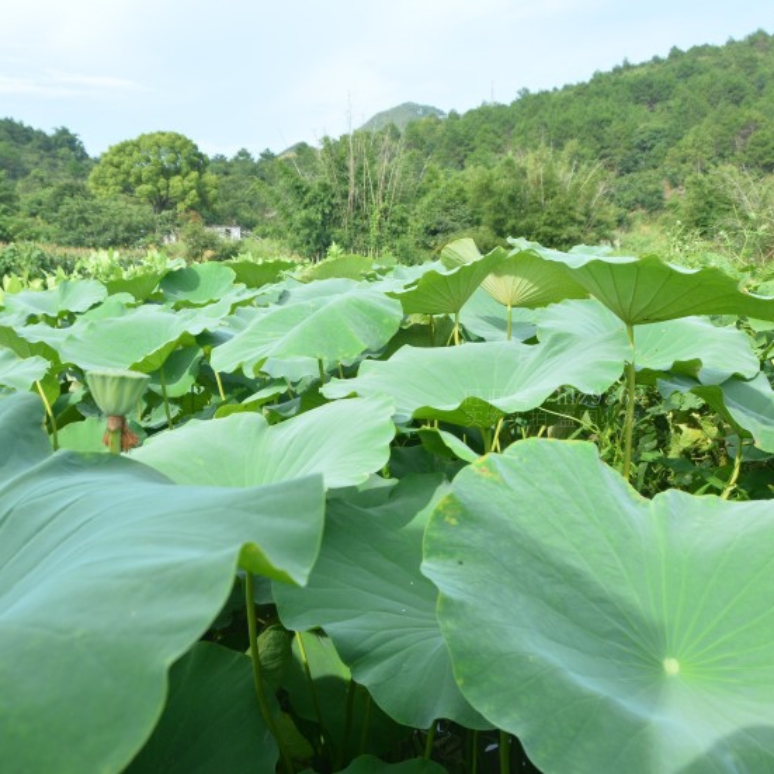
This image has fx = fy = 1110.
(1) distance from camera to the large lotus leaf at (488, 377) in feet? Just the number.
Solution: 7
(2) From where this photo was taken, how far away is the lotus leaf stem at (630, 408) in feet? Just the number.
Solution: 7
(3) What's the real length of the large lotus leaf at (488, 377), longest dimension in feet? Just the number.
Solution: 2
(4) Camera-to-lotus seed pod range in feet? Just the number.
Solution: 5
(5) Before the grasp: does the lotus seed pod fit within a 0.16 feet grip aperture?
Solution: no
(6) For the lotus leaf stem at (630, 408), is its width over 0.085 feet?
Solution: no
